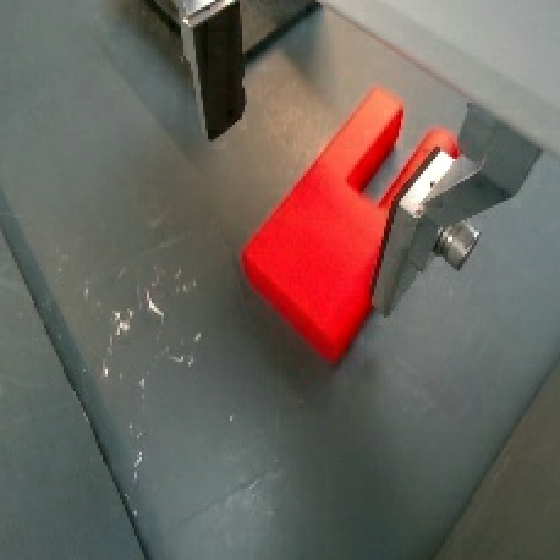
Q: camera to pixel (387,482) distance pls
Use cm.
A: approximately 14.2 centimetres
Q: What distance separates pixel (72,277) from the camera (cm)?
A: approximately 18.4 centimetres
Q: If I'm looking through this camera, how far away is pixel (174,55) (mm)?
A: approximately 248 millimetres
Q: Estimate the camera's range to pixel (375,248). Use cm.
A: approximately 15.9 centimetres
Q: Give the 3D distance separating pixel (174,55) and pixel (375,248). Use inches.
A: approximately 6.8 inches
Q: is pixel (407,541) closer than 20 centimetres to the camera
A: yes
